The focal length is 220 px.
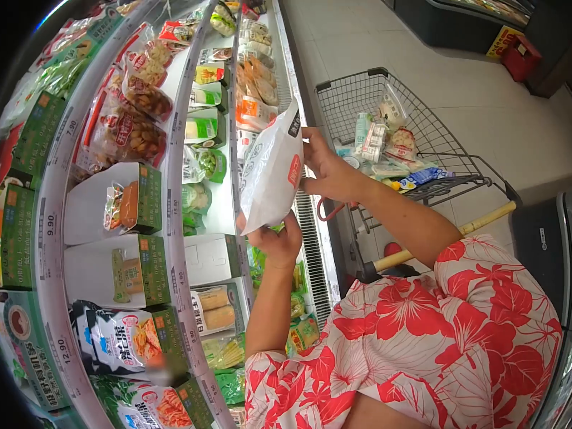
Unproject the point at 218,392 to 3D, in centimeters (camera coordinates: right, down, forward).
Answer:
(-16.3, 38.3, 34.9)

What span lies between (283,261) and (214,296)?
0.34 m

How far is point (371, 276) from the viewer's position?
442mm

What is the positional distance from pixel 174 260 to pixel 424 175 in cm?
82.0

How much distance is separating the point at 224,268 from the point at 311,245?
1.489ft

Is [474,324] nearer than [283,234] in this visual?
Yes

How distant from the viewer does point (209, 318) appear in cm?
57.1

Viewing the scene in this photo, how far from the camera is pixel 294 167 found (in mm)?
247

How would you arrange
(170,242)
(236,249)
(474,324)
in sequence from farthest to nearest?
(236,249) > (170,242) > (474,324)

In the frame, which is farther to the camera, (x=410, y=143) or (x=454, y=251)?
(x=410, y=143)

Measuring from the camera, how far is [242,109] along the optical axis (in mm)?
977

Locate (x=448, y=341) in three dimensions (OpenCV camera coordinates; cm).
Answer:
(15.6, 12.5, 14.5)

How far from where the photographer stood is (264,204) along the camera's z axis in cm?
22.1

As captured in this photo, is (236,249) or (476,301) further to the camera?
(236,249)

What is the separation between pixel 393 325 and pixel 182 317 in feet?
1.22

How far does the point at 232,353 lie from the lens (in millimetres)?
610

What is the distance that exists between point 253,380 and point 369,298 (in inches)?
10.26

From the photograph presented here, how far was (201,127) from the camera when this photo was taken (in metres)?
0.72

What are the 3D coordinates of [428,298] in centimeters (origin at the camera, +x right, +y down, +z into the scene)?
(17.7, 10.5, 22.0)

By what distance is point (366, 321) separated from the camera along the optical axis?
304mm

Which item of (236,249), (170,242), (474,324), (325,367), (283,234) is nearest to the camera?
(474,324)

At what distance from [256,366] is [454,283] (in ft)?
1.10

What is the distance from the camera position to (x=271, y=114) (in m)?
1.06
